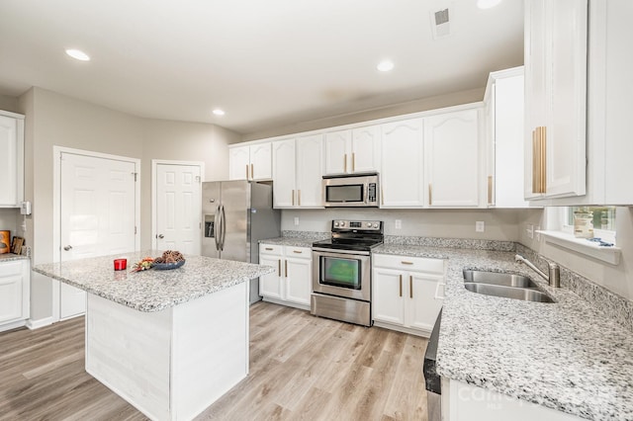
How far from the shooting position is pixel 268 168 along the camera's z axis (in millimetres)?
3988

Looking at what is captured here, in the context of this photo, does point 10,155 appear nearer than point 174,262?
No

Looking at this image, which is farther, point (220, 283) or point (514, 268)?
point (514, 268)

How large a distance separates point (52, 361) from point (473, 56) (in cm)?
456

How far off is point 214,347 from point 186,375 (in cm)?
22

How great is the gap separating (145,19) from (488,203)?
3.17 metres

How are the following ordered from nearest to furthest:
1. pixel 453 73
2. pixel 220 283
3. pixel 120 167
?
pixel 220 283, pixel 453 73, pixel 120 167

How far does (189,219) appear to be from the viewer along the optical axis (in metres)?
4.16

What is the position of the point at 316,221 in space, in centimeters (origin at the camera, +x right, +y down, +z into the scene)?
(1, 17, 401)

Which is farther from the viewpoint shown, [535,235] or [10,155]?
[10,155]

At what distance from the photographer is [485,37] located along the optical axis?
2.10 m

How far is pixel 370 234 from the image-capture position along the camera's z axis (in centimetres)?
349

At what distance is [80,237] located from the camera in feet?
11.1

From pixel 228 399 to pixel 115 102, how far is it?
368 centimetres

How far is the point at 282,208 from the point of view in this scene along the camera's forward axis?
3936 mm

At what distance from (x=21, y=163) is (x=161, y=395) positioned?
3.37m

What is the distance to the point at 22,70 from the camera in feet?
8.63

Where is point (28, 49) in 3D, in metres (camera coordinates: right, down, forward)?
(-2.48, -1.38, 2.29)

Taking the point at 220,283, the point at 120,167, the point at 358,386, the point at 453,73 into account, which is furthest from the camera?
the point at 120,167

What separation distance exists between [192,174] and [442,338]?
4.12 meters

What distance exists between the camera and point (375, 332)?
287 cm

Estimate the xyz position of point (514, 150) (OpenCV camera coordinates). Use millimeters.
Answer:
(1538, -464, 2068)

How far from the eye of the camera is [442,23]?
1.94 m
